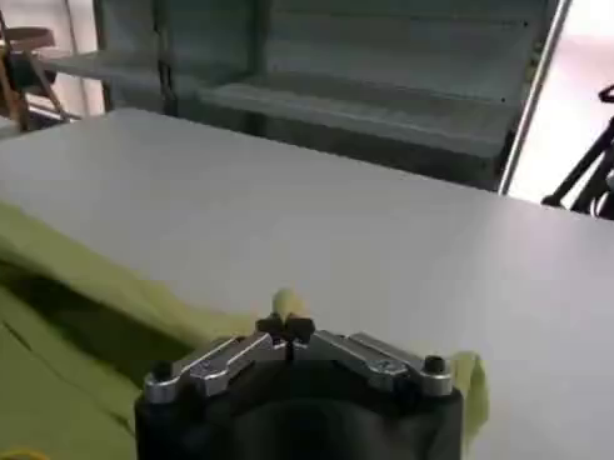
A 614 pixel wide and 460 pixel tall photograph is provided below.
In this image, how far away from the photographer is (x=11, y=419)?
0.248 m

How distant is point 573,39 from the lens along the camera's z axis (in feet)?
3.707

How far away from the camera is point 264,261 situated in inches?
16.25

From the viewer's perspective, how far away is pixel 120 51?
1873 mm

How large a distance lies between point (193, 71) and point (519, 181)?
3.548 feet

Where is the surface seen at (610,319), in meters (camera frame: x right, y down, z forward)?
(0.257, 0.076, 0.368)

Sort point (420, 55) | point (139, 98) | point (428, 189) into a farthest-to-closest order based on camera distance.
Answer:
point (139, 98) → point (420, 55) → point (428, 189)

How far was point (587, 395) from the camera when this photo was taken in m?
0.298

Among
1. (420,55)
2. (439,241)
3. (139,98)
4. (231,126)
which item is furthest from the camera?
(139,98)

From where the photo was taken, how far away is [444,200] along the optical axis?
1.802 feet

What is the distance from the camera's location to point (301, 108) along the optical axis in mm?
1173

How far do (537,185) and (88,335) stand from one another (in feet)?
4.473

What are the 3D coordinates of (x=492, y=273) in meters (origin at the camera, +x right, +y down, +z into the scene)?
(0.179, 0.042, 0.416)

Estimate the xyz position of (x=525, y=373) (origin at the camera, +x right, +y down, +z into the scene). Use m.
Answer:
(0.159, 0.104, 0.311)

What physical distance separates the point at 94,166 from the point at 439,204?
495 mm

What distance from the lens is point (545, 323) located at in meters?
0.359

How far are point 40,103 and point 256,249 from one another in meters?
3.285

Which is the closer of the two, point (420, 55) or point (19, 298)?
point (19, 298)

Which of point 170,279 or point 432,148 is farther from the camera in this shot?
point 432,148

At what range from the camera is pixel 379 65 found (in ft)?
4.476

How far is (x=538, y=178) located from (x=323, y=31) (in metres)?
0.830

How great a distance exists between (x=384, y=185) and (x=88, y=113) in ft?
8.884

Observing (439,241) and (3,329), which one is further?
(439,241)
